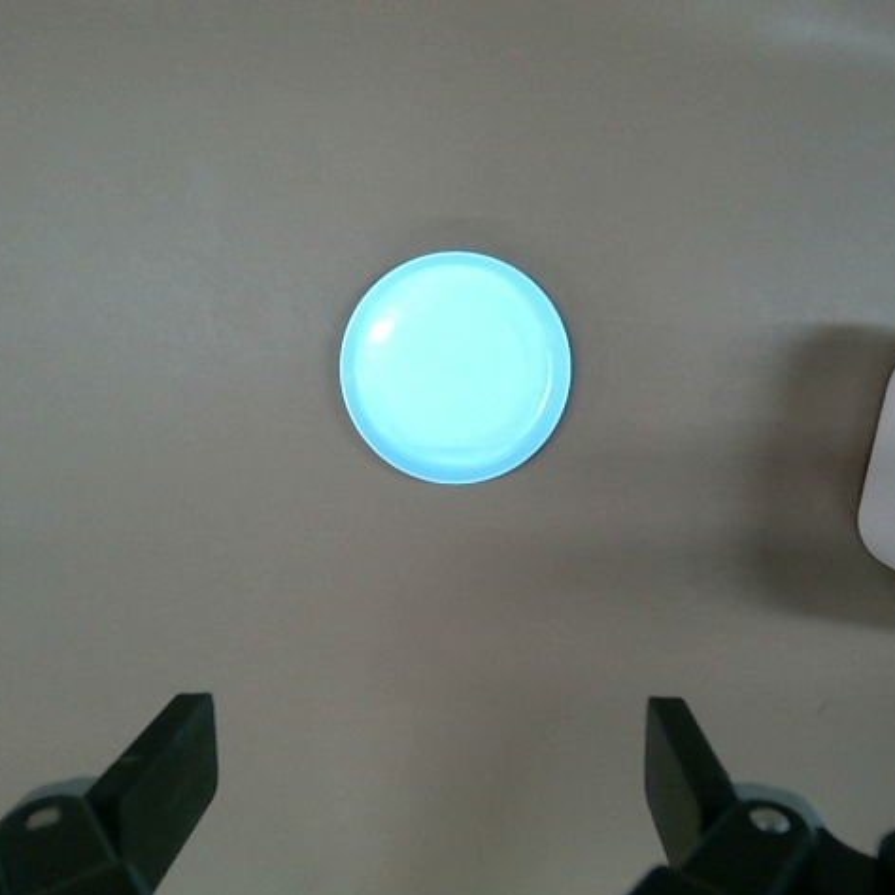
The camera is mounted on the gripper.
Question: Test: the empty light-blue plate @ (454, 369) width greater than 40cm?
Answer: No.

Question: Camera-to-empty light-blue plate @ (454, 369) range? Answer in cm. Tell me briefly.
Answer: Roughly 60cm.

